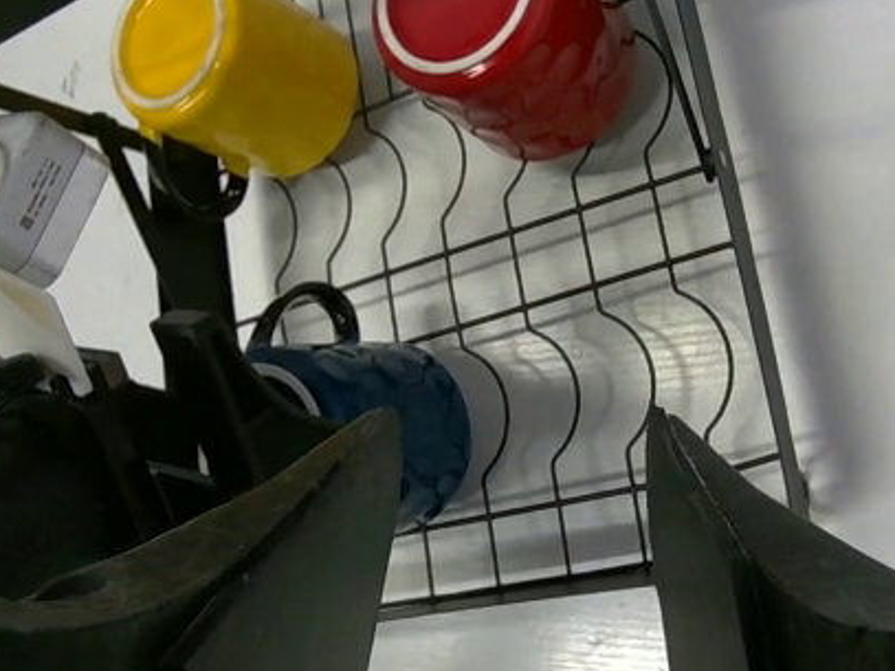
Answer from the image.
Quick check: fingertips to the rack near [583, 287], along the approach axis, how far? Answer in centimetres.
19.3cm in the pointing direction.

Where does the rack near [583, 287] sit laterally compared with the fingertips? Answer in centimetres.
2.0cm to the right to line up with the rack near [583, 287].

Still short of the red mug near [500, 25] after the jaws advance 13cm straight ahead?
Yes.

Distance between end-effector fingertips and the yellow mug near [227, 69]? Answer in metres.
0.301m.

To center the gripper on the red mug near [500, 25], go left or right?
Left, that's it.

